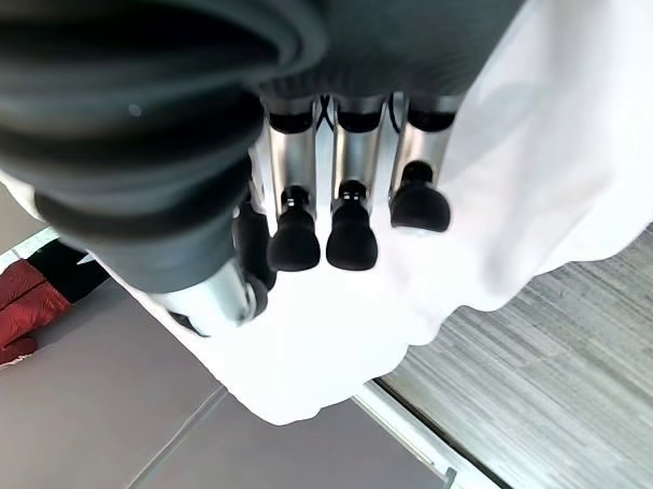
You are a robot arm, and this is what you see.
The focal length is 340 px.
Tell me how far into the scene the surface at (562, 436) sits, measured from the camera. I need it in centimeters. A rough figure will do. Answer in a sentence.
In this image, the depth of the surface at (562, 436) is roughly 113 centimeters.
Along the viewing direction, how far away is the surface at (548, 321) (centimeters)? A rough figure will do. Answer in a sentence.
The distance between the lens and the surface at (548, 321) is 86 centimeters.
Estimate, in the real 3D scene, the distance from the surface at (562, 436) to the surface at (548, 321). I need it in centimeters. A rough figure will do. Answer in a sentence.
distance from the surface at (562, 436) to the surface at (548, 321) is roughly 57 centimeters
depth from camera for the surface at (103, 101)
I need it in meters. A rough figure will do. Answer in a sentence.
The range from the camera to the surface at (103, 101) is 0.04 meters.
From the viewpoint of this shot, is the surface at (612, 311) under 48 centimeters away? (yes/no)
No
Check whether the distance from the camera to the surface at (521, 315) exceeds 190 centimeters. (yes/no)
No
